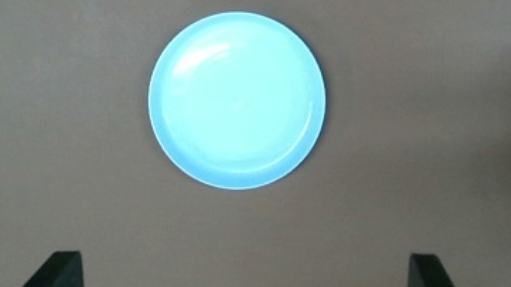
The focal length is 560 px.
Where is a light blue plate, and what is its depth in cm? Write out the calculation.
Location: (237, 100)
Endpoints: (149, 100), (326, 100)
Span in the image = 326 - 149 = 177 px
Physical span ≈ 18.6 cm
Distance from the camera = focal length · physical span / span in the image = 560 · 18.6 / 177 = 58.8 cm
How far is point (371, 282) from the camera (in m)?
0.594
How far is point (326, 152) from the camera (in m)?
0.595
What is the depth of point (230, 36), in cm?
58.8
